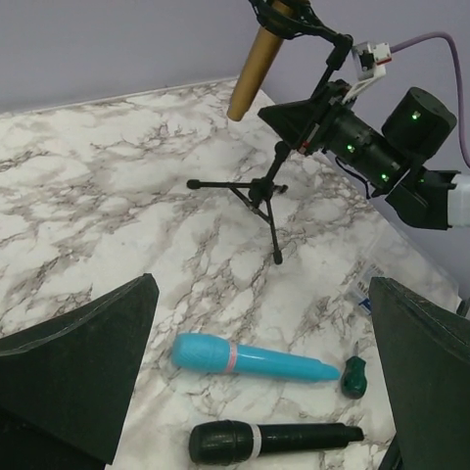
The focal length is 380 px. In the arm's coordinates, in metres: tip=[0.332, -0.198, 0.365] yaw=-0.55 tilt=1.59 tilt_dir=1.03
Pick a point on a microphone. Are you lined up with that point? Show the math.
Microphone: at (218, 443)
Spot straight below the gripper: (120, 458)
Gap right in the picture ≈ 0.089 m
Gap up in the picture ≈ 0.016 m
Picture right, in the arm's axes = (cos(yaw), sin(yaw)) = (cos(-0.55), sin(-0.55)) = (0.853, -0.523)
Picture up, in the arm's axes = (-sin(yaw), cos(yaw)) = (0.523, 0.853)
Move = gap right · picture right + gap up · picture up = 0.089 · (0.853, -0.523) + 0.016 · (0.523, 0.853) = (0.084, -0.033) m
Target = tip + move = (0.332, -0.198) + (0.084, -0.033) = (0.416, -0.231) m
Distance to move = √(0.084² + (-0.033)²) = 0.090 m
Lined up (within 0.02 m)? 0.090 ≥ 0.02, so no
